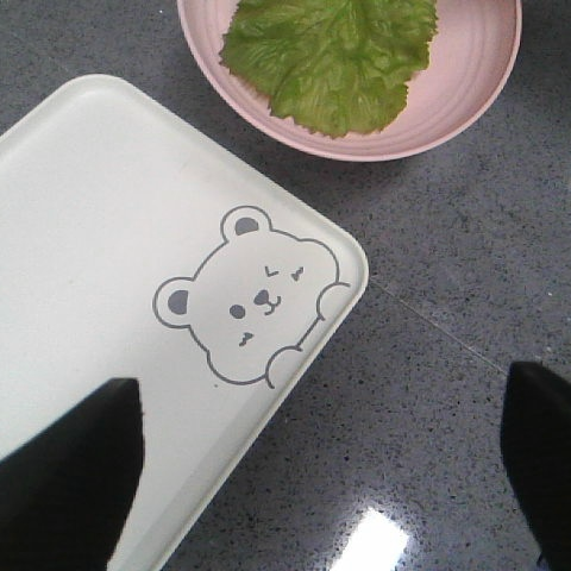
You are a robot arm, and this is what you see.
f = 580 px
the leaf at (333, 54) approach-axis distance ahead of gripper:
319 millimeters
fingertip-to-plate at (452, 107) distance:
342 millimeters
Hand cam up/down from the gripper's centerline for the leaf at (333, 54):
up
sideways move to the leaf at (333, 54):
right 16 millimeters
